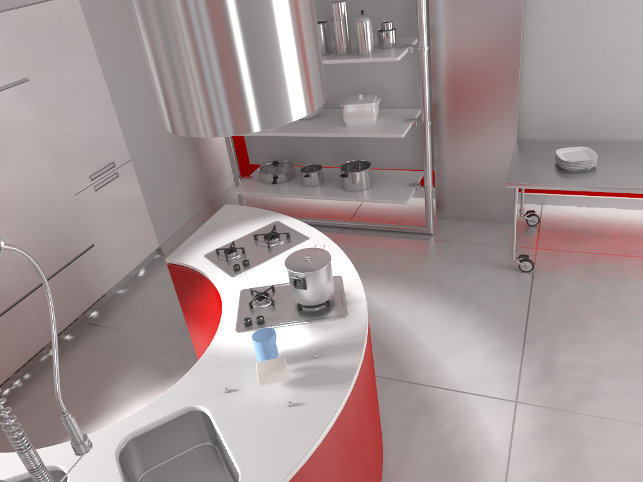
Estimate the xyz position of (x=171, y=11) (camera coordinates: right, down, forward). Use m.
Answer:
(-0.46, -0.71, 1.73)

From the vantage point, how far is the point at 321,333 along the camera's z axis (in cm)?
215

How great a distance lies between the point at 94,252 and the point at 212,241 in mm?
1490

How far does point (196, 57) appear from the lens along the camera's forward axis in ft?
5.85

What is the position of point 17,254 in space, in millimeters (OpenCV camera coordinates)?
(-1849, 82, 3384)

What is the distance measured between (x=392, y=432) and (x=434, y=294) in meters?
1.18

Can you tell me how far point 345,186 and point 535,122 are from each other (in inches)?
56.7

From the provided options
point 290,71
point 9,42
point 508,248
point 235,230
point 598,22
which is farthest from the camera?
point 508,248

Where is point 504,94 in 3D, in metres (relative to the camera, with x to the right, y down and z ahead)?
(1.27, -1.02, 3.86)

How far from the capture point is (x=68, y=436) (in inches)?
120

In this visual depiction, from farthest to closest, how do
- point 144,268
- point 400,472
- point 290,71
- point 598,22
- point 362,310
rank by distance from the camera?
point 144,268 > point 598,22 > point 400,472 > point 362,310 > point 290,71

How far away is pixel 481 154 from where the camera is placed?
163 inches

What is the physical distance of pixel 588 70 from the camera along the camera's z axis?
12.0 ft

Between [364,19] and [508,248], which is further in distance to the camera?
[508,248]

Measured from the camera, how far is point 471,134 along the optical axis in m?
4.10

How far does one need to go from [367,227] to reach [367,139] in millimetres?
712

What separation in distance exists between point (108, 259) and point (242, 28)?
2799mm

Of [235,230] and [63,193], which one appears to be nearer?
[235,230]

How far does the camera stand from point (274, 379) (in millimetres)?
1881

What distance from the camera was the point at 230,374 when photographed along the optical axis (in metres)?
2.01

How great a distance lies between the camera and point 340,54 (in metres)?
3.74

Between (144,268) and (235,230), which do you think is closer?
(235,230)

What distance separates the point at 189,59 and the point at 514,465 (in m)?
2.20
